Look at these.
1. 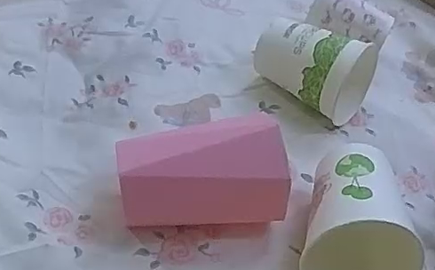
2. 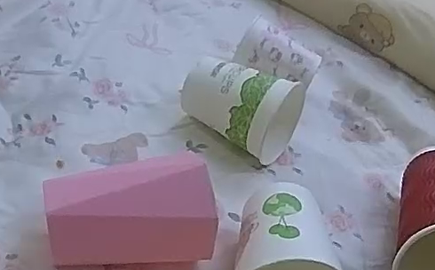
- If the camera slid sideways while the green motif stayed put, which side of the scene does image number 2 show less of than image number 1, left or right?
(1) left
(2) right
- 1
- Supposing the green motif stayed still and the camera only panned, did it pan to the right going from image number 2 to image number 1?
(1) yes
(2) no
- 2
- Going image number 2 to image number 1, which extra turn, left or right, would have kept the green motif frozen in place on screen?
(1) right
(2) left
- 1
